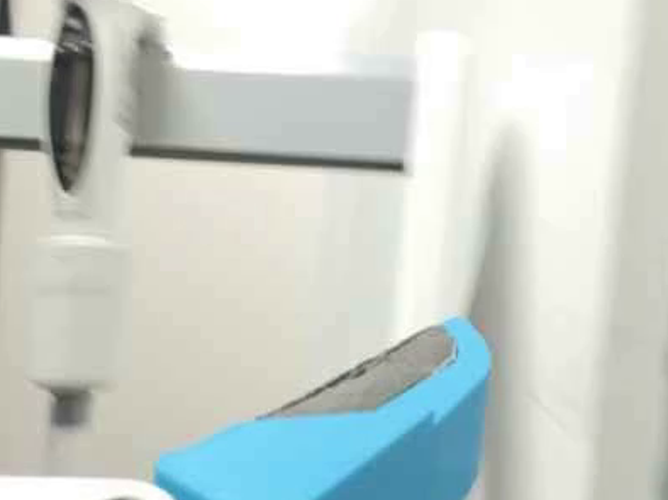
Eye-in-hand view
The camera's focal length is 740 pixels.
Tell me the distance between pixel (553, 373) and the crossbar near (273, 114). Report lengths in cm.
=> 16.0cm
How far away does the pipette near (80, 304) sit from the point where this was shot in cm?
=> 28.8cm
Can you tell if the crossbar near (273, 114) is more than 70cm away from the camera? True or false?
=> false
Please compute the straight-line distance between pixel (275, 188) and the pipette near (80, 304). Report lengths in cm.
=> 85.5cm
